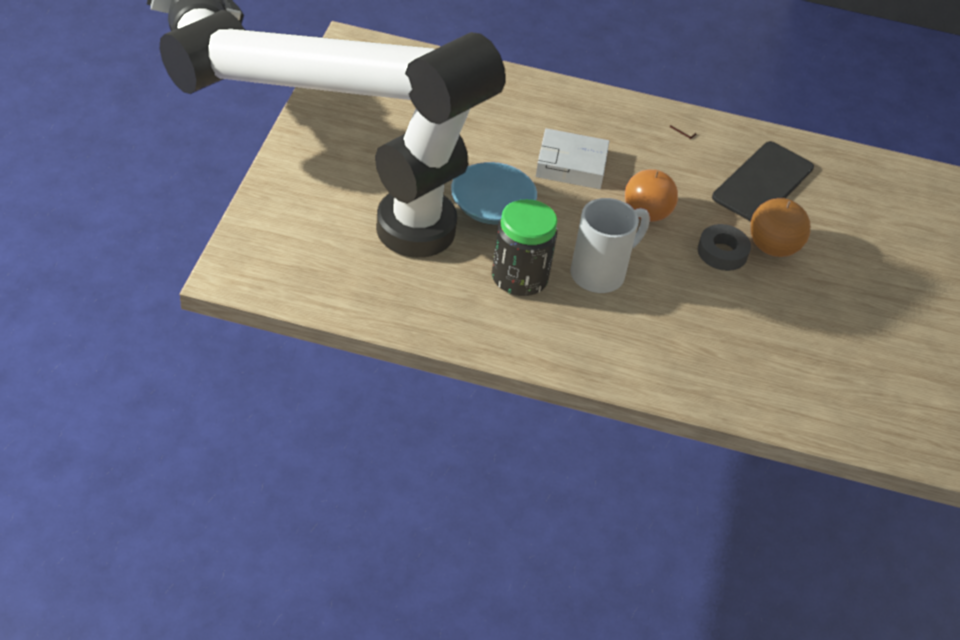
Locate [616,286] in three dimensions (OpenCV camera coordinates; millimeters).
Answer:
(168, -41, 1733)

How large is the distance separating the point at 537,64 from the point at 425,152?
5.660 ft

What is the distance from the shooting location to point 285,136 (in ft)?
6.137

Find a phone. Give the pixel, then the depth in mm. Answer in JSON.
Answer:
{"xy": [762, 179], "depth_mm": 1892}

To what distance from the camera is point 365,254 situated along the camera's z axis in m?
1.737

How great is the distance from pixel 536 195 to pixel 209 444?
946 millimetres

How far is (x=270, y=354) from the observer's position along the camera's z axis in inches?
103.18

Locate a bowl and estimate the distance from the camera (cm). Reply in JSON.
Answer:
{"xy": [491, 190], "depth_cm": 183.2}

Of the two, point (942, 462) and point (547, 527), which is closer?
point (942, 462)

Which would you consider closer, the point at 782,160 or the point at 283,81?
the point at 283,81

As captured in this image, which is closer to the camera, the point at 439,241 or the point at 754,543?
the point at 439,241

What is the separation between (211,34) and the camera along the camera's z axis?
5.500 feet

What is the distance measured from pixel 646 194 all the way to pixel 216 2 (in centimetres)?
59.5

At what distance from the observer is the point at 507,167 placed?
5.999 ft

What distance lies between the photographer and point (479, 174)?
1830 mm

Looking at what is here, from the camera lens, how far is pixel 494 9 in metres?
3.422

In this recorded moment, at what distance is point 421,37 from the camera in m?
3.319

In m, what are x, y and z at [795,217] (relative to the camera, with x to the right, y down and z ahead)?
(0.394, -0.128, 1.759)

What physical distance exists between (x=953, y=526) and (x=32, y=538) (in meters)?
1.588
